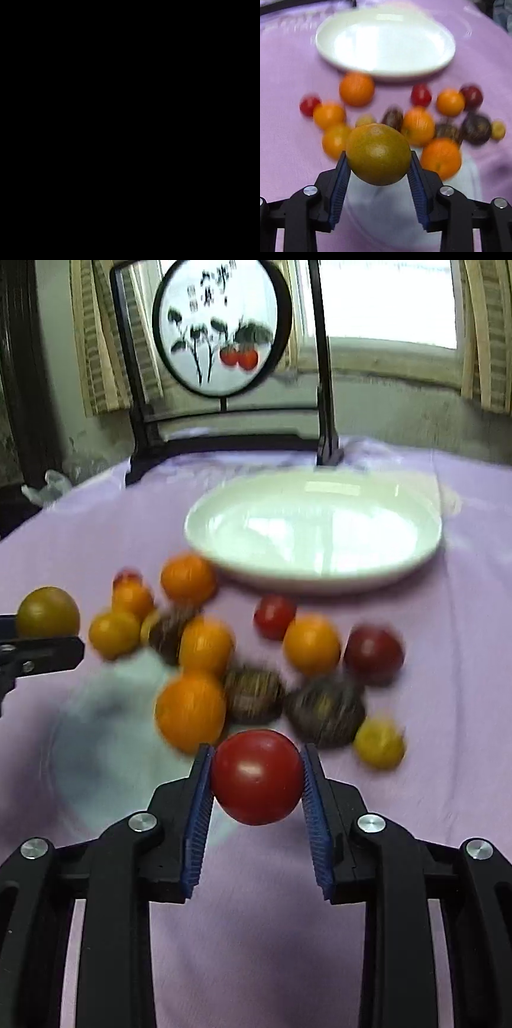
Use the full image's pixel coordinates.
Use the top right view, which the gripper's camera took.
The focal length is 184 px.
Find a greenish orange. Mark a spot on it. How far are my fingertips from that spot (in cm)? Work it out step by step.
Where the fingertips would meet: at (377, 159), depth ≈ 13.1 cm
Greenish orange: at (378, 144), depth ≈ 9.6 cm
Forward = object depth - fingertip depth = 9.6 - 13.1 = -3.5 cm
Right of the fingertips ≈ 0.0 cm
Down from the fingertips ≈ -1.7 cm
Distance = √(forward² + right² + down²) = √((-3.5)² + 0.0² + (-1.7)²) = 3.9 cm
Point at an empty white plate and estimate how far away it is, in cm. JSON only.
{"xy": [385, 46], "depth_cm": 32.7}
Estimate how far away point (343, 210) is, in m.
0.163
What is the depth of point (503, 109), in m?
0.252
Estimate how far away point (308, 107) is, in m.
0.215
